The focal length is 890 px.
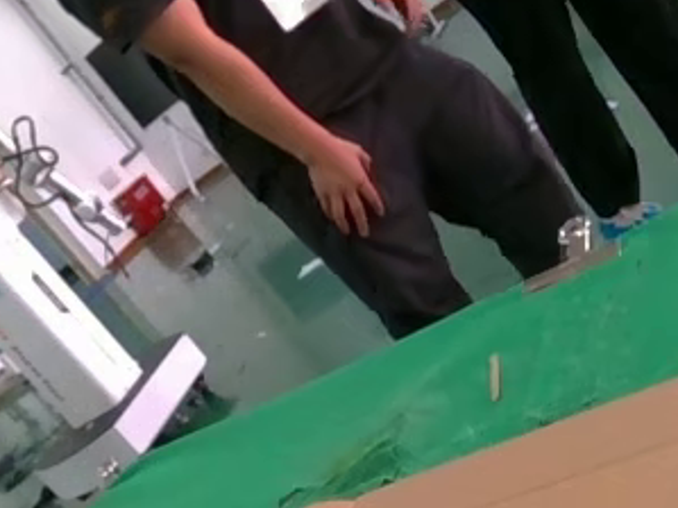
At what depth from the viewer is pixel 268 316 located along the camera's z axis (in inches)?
146.86

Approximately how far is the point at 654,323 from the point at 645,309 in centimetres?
2.0

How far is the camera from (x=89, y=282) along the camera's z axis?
19.326ft

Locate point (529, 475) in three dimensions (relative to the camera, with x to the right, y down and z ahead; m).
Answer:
(0.096, 0.111, 0.442)

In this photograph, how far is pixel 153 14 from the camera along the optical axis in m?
1.214

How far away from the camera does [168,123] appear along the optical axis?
7305 millimetres

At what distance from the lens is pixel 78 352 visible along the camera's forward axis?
9.891 ft

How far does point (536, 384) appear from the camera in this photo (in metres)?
0.520

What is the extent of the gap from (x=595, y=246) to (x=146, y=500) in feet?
1.467

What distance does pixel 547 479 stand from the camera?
1.404ft

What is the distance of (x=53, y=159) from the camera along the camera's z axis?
318.8cm

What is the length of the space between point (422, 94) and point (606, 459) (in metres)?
1.080

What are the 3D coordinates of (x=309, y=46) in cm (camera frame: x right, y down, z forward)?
(-4.6, -30.9, 136.7)

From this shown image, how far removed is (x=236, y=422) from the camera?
79.2 centimetres

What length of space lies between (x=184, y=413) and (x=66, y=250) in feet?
9.642

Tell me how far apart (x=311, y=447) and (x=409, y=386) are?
8.7 centimetres

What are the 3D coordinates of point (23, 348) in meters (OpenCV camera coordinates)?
(-1.092, 0.326, 3.024)

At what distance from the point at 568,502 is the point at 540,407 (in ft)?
0.350
